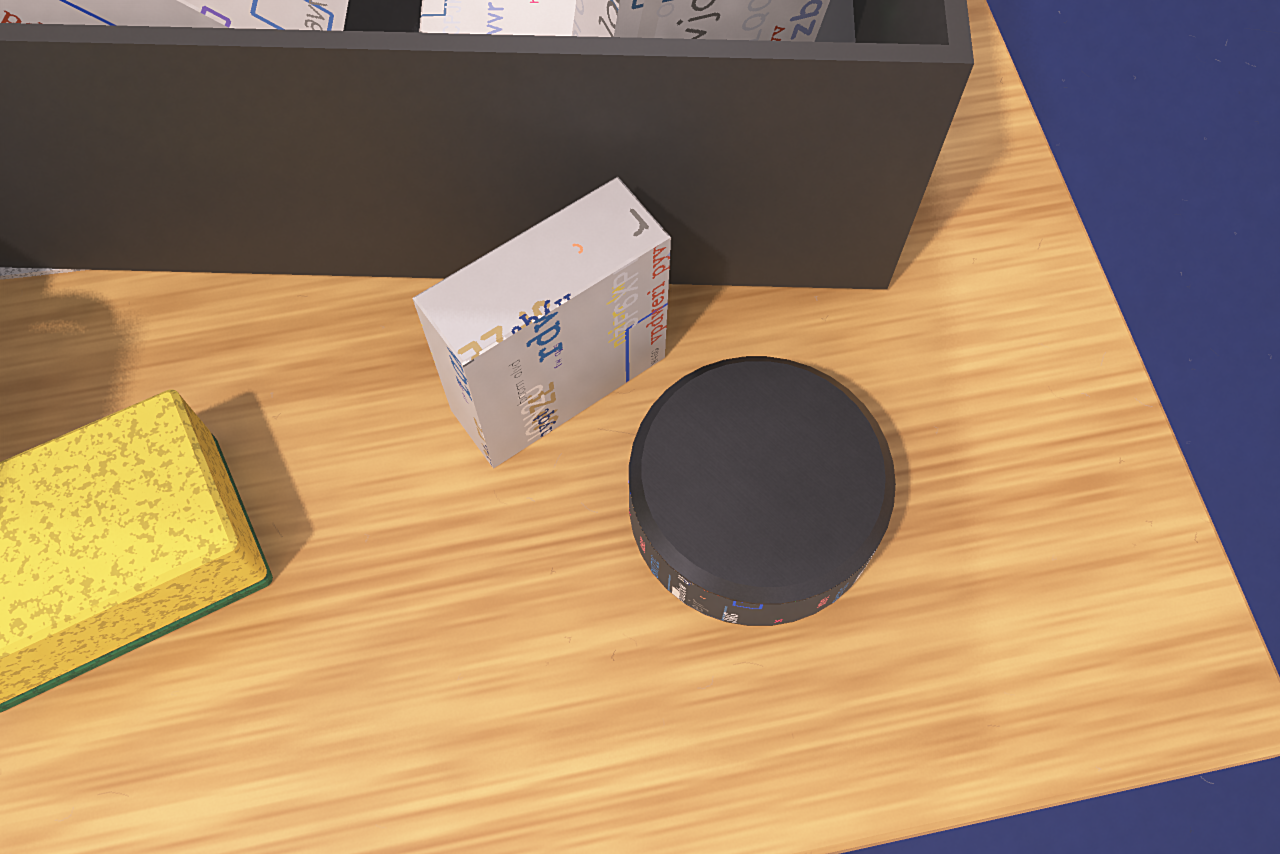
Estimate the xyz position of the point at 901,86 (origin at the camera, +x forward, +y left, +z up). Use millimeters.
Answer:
(326, -74, 97)

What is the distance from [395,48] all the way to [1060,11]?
134.6cm

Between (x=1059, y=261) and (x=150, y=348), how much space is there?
0.34 metres

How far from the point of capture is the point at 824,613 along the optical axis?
378 mm

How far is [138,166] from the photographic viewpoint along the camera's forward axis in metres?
0.37

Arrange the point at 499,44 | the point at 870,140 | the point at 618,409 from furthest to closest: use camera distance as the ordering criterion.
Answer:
the point at 618,409 > the point at 870,140 > the point at 499,44

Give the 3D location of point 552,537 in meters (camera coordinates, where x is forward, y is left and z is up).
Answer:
(0.388, 0.030, -0.037)

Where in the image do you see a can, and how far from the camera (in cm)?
(759, 490), 35.8 cm

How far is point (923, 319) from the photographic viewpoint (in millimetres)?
424

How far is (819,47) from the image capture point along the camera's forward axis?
31.9cm

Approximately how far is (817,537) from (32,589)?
235 mm

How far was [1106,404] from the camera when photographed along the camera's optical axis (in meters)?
0.41

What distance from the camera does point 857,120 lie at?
0.34 metres

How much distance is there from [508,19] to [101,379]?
0.20m

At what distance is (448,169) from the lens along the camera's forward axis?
367 mm

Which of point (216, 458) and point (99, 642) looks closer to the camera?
point (99, 642)

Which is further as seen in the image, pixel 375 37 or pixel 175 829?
pixel 175 829

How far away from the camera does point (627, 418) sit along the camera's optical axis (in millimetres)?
407
